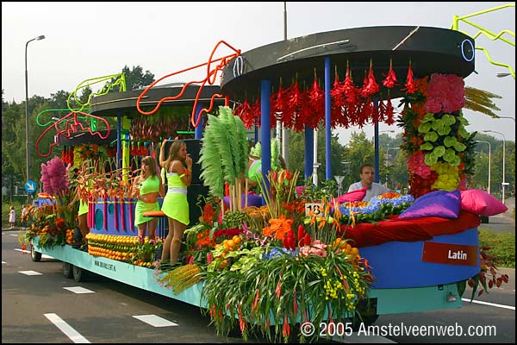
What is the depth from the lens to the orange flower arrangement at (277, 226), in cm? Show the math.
Opposite edges: (285, 216), (270, 237)
Physical size across the line of sight ≈ 25.1 cm
Apparent size = √((285 − 270)² + (237 − 216)²) = 26 px
Focal length ≈ 660 px
Distance = focal length × physical size / apparent size = 660 × 25.1 / 26 = 637.2 cm
